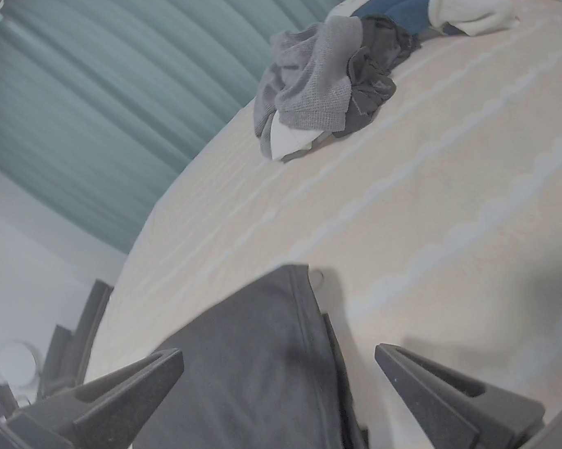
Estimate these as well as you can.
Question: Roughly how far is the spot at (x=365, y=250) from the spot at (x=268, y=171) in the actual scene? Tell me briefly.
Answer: My estimate is 9.1 inches.

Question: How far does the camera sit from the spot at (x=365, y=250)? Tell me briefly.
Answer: That's 5.8 inches.

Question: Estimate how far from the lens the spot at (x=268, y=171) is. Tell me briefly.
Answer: The camera is 13.3 inches from the spot at (x=268, y=171).

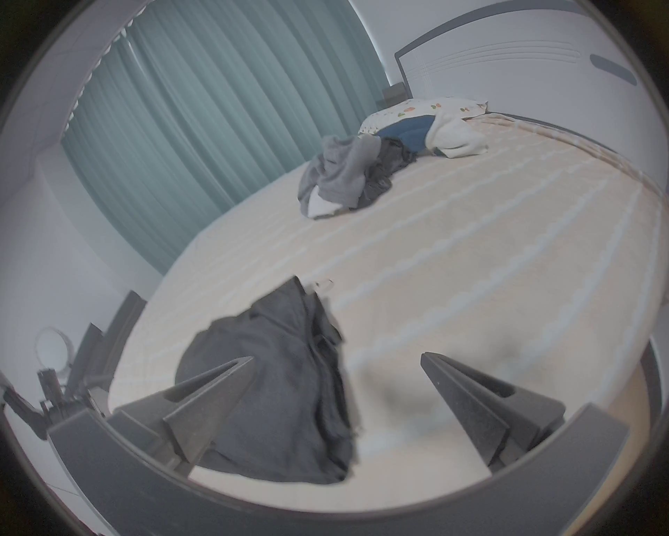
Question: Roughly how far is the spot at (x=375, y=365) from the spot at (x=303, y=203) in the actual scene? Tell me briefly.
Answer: My estimate is 15.8 inches.

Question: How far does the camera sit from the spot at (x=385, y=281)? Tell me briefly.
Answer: That's 8.4 inches.

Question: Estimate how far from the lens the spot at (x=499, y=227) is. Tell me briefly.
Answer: The camera is 7.1 inches from the spot at (x=499, y=227).

